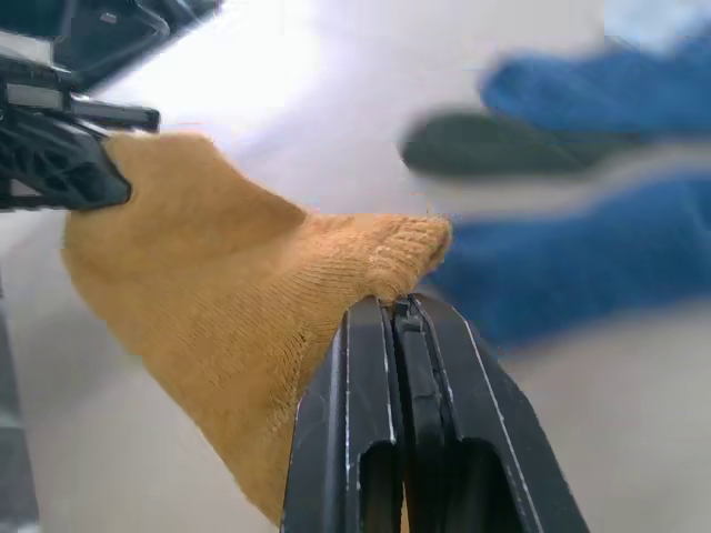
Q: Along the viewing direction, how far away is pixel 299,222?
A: approx. 0.149 m
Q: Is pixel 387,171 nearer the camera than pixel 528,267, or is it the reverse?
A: pixel 528,267
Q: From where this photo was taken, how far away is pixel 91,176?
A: approx. 0.165 m
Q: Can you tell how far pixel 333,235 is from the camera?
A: approx. 0.126 m
